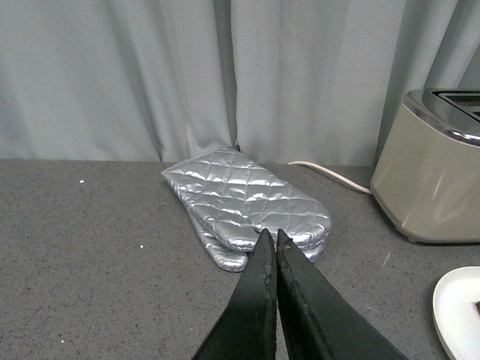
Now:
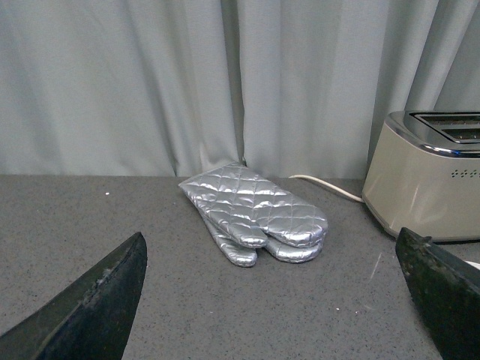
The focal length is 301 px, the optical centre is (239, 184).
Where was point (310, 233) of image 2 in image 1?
[310, 234]
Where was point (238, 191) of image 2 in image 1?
[228, 181]
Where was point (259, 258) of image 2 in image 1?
[250, 260]
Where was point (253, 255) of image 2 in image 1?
[242, 258]
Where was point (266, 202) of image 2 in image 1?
[260, 195]
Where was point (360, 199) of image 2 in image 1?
[368, 190]
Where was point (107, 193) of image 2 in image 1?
[82, 180]
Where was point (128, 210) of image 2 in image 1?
[104, 201]
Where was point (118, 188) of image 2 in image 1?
[94, 175]
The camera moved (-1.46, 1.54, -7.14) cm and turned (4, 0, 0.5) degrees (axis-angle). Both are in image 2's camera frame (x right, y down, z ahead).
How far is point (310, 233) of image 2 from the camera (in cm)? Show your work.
In image 1: (310, 234)
Lens distortion: small
Corrected for the turn = (310, 234) rotated by (-4, 0, -0.5) degrees = (312, 255)
Disparity in y = 255 - 233 = 22 px
Pixels from centre = 255 - 184 = 71 px
Depth = (focal length * move down - pixels from centre * move ahead) / disparity = (301 * 1.54 - 71 * (-7.14)) / 22 = (463.54 - (-506.94)) / 22 = 970.48 / 22 = 44.1 cm
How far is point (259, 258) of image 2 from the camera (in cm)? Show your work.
In image 1: (250, 260)
Lens distortion: small
Corrected for the turn = (250, 260) rotated by (-4, 0, -0.5) degrees = (251, 283)
Disparity in y = 283 - 258 = 25 px
Pixels from centre = 283 - 184 = 99 px
Depth = (focal length * move down - pixels from centre * move ahead) / disparity = (301 * 1.54 - 99 * (-7.14)) / 25 = (463.54 - (-706.86)) / 25 = 1170.4 / 25 = 46.8 cm
